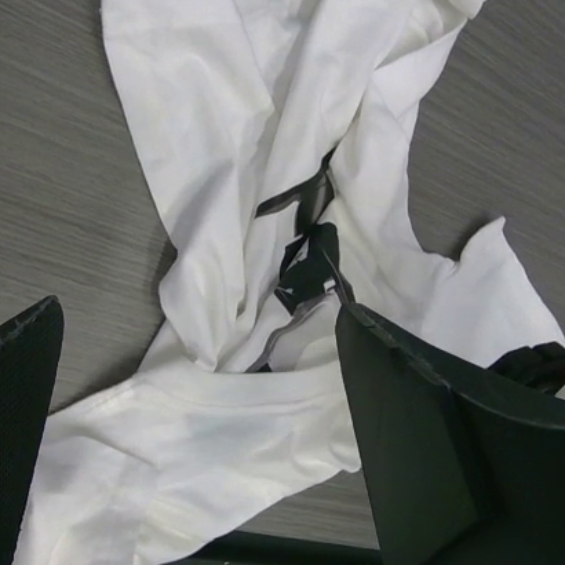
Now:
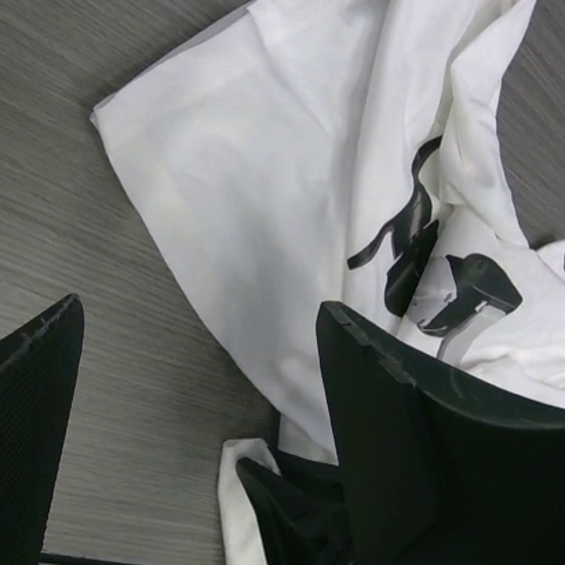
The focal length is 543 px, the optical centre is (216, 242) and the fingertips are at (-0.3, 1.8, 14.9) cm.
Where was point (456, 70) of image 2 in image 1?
[374, 79]
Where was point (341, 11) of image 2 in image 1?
[279, 19]
